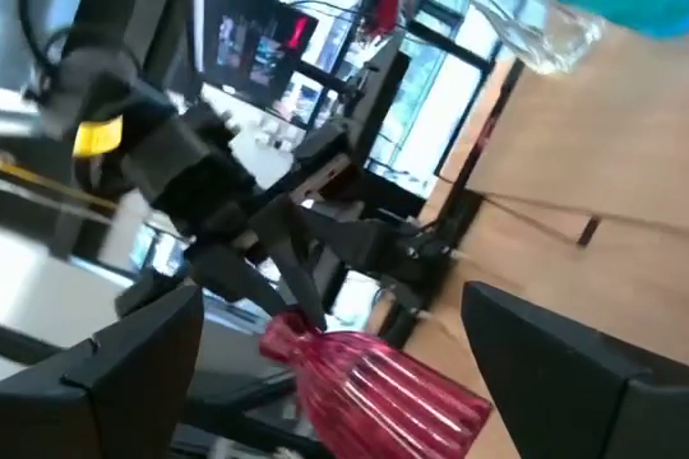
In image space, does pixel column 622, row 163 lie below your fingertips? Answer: No.
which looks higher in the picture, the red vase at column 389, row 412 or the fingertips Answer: The fingertips.
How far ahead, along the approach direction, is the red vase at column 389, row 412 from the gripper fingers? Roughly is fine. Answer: Approx. 2 inches.
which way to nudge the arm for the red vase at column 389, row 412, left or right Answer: Right.
